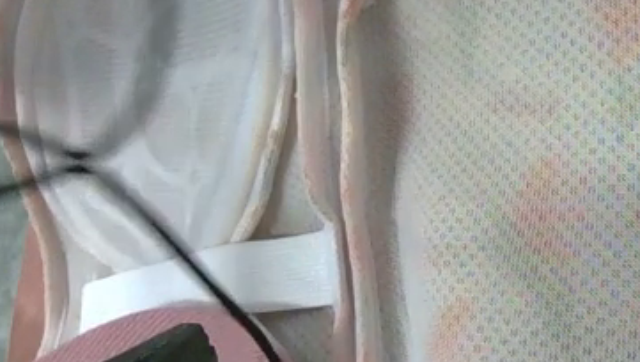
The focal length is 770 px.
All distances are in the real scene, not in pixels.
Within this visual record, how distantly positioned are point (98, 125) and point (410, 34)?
0.150 m

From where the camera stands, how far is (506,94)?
0.205 meters

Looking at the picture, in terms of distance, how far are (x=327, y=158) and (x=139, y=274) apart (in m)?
0.096

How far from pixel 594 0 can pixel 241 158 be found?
122mm

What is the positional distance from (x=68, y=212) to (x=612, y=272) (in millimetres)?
227

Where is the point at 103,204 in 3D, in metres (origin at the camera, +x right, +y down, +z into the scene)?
(-0.082, 0.010, 0.319)

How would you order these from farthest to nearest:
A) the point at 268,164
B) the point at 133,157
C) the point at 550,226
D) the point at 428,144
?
the point at 133,157
the point at 268,164
the point at 428,144
the point at 550,226

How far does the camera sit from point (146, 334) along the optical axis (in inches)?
10.25

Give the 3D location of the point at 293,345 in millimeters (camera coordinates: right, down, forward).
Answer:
(-8, 51, 240)

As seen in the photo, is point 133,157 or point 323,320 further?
point 133,157

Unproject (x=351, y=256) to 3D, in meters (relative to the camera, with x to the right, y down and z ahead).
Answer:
(0.010, 0.022, 0.225)

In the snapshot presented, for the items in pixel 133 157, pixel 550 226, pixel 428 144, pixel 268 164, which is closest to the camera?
pixel 550 226

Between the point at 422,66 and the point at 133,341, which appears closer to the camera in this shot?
the point at 422,66

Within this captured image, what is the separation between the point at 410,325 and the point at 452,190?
39 millimetres

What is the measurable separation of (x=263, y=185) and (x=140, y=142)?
0.092 meters

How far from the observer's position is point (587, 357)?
0.544 feet

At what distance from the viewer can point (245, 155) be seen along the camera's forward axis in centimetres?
25.4

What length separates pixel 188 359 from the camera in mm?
140

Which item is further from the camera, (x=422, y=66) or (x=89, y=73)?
(x=89, y=73)

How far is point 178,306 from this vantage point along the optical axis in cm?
26.7

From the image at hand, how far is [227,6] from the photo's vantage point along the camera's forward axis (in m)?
0.280

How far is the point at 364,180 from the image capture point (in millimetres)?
234

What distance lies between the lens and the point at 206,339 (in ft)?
0.491
